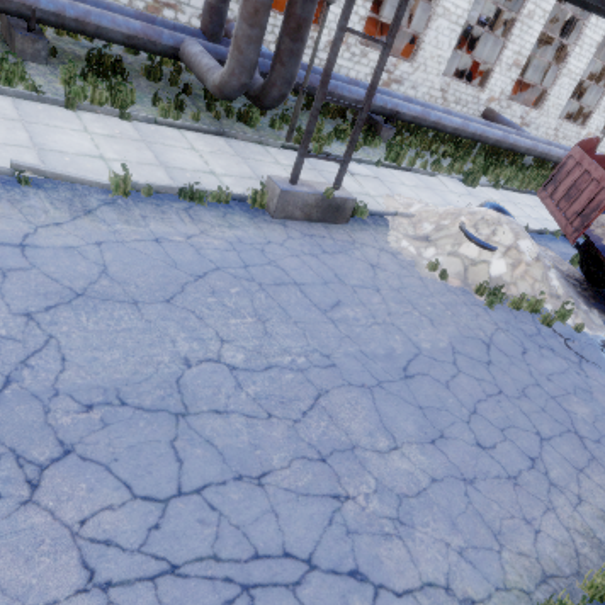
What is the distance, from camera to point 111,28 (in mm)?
13131

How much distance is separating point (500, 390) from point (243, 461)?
4.55 metres

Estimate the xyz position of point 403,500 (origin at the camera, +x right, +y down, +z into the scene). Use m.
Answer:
(1.12, 2.18, 5.64)

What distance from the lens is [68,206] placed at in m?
8.57

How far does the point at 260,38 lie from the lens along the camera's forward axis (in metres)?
11.7

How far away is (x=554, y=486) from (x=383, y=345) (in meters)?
3.14

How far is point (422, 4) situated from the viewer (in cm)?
4124

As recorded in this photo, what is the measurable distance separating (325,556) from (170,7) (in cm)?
1719

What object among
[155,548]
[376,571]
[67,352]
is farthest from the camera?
[67,352]

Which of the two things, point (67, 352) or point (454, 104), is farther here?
point (454, 104)

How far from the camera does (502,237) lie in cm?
1163

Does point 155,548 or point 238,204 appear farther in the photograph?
point 238,204

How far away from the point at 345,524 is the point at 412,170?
43.5 feet

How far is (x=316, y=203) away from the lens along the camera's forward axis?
1079cm

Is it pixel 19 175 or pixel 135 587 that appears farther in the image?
pixel 19 175

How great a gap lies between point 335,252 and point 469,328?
284cm

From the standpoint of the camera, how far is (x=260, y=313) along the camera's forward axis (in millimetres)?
7823

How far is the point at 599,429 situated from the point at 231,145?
9.69 m

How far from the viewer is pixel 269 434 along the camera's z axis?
19.4 feet

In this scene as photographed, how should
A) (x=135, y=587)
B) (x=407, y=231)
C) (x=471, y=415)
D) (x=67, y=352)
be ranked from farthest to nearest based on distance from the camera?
1. (x=407, y=231)
2. (x=471, y=415)
3. (x=67, y=352)
4. (x=135, y=587)

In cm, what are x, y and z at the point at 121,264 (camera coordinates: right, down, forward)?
(-233, -45, 777)

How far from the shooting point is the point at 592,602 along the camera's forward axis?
16.6 feet

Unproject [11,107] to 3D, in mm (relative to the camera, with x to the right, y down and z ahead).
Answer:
(-4883, -3233, 10691)
